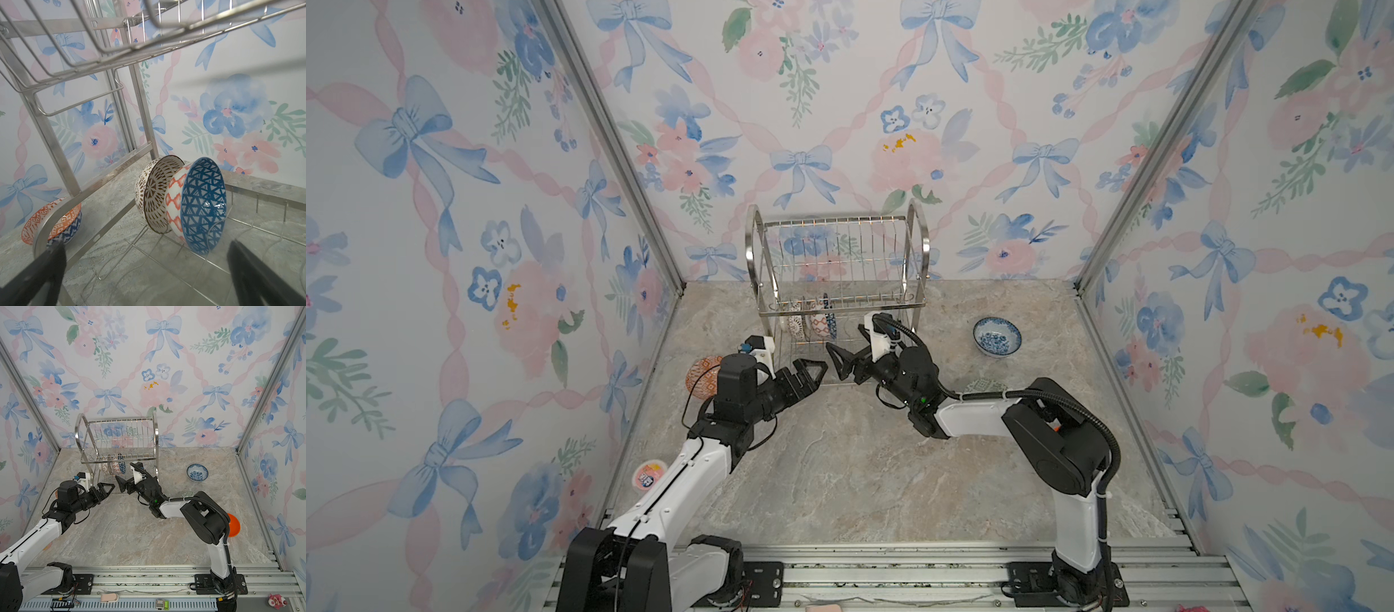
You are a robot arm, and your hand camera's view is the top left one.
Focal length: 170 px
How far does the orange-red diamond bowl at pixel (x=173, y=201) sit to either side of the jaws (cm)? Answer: right: 3 centimeters
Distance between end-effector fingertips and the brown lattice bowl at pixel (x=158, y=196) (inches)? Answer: 6 inches
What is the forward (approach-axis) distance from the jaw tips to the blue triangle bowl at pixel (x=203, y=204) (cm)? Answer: 15 centimeters
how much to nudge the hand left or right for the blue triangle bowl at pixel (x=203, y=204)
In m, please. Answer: right: 0.09 meters
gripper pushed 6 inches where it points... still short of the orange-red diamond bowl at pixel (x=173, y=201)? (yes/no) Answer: no
